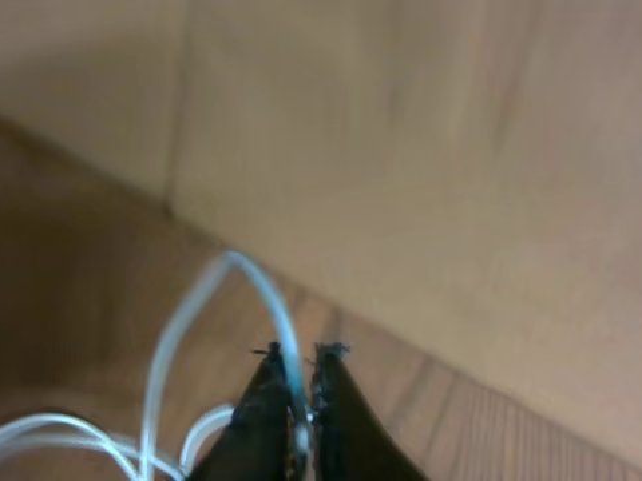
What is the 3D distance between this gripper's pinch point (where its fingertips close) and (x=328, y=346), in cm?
15.1

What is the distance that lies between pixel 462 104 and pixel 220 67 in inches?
3.35

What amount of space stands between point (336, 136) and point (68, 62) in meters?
0.124

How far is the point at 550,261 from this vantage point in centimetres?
17.3

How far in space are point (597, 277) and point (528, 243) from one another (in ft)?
0.094

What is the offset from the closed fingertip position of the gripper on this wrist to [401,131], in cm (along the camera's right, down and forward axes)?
(3.4, -7.2, 5.5)

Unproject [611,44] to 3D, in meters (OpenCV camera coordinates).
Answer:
(0.070, -0.047, 0.108)

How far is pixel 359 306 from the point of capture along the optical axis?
251mm

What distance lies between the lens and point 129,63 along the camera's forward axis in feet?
0.556

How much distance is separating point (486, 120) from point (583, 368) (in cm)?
15.0

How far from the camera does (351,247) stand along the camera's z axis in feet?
0.697

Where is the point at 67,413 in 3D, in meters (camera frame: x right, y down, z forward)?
(-0.116, 0.079, 0.190)

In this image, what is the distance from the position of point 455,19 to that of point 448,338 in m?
0.172

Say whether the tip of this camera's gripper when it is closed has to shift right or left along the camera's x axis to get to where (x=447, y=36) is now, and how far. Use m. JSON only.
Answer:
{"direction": "right", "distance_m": 0.041}

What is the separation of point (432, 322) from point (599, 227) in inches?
4.06

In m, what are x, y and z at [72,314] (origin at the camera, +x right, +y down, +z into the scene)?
(-0.123, 0.037, 0.207)

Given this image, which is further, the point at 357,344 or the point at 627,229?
the point at 357,344

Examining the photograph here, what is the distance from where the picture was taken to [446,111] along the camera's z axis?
0.452 feet

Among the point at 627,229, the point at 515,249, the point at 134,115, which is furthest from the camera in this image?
the point at 134,115

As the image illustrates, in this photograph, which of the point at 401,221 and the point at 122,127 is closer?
the point at 401,221

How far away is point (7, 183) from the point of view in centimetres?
22.4

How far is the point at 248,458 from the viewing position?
0.060 m

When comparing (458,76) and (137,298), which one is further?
(137,298)

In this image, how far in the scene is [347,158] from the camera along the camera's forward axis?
16.9cm

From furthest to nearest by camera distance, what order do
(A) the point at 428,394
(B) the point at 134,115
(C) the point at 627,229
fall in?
(A) the point at 428,394 > (B) the point at 134,115 > (C) the point at 627,229

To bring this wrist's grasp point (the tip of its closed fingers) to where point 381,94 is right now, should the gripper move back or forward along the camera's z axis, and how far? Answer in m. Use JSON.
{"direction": "forward", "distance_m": 0.046}

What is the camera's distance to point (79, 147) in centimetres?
23.5
